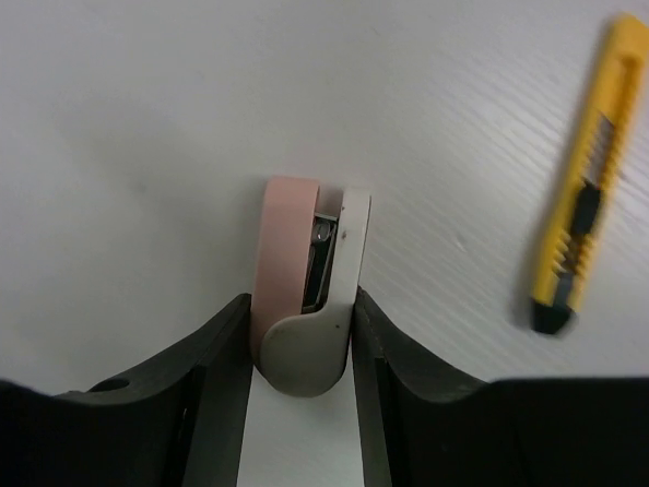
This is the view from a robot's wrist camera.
Depth-wise, which is further back, the pink-white stapler at pixel [290, 244] or pixel [297, 156]?
pixel [297, 156]
Please report the distance between the lens and the yellow cutter at pixel [585, 237].
0.138m
which one closer to camera, pixel [355, 227] or pixel [259, 417]?
pixel [355, 227]
Estimate depth: pixel [555, 120].
0.141m
Could you estimate how far pixel [575, 206] is from the camera?
0.138m
Estimate, in the real 3D scene, the distance from the yellow cutter at pixel [585, 237] to pixel [555, 120].
0.039m
What is the distance between pixel [259, 417] and the pink-white stapler at pixel [290, 244], measured point to point?
0.075m
